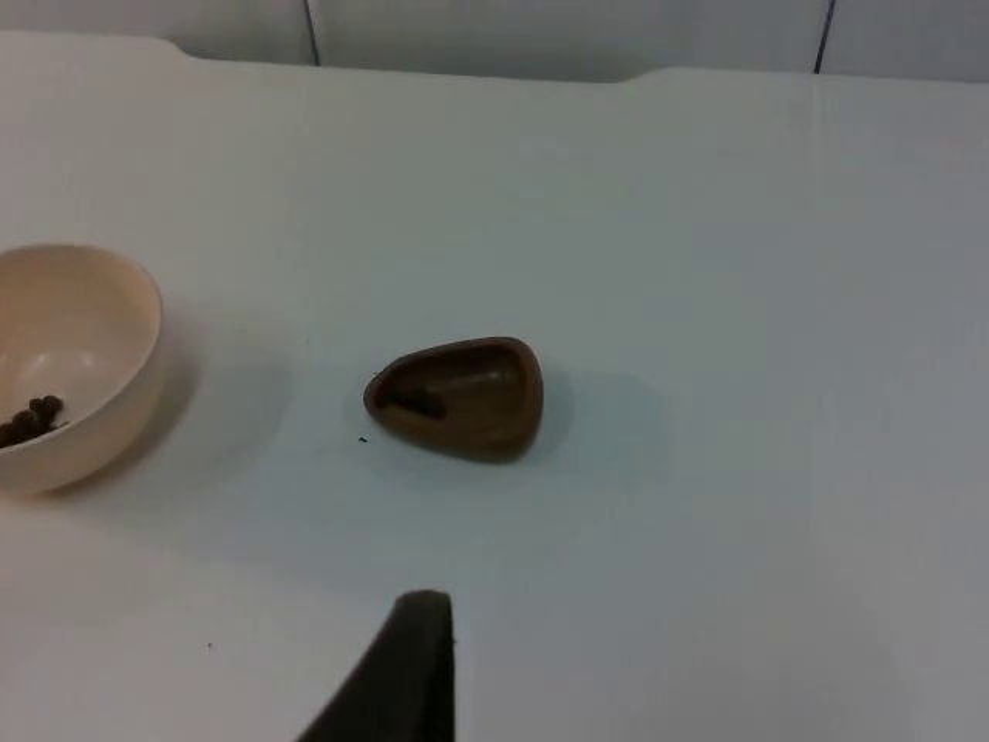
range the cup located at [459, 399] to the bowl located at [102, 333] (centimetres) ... 21.1
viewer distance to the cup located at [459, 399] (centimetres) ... 50.1
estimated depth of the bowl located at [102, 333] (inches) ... 21.2
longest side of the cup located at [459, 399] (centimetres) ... 9.4
